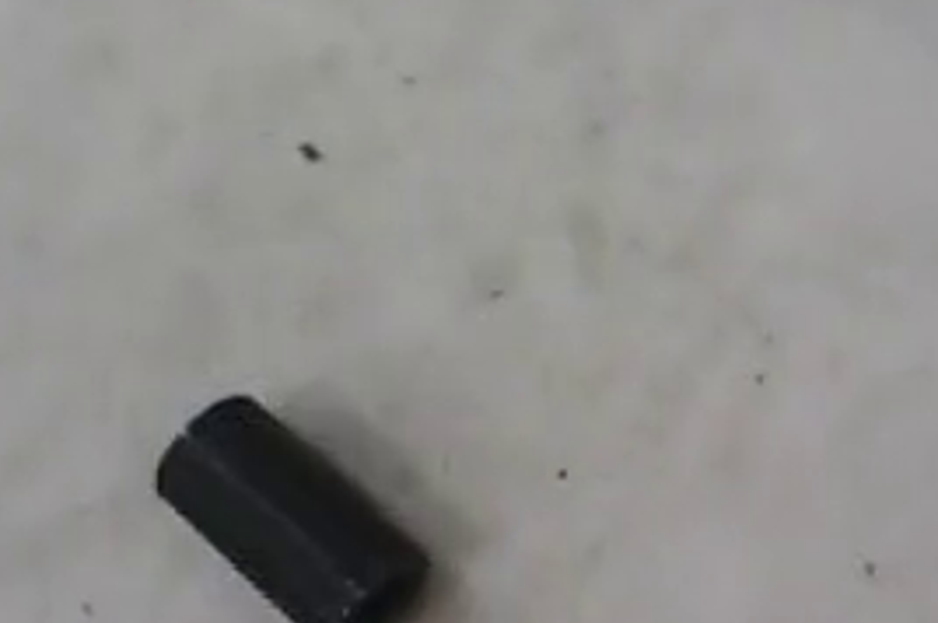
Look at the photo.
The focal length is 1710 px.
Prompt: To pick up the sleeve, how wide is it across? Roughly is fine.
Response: 2 centimeters.

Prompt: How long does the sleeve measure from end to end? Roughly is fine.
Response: 4 centimeters.

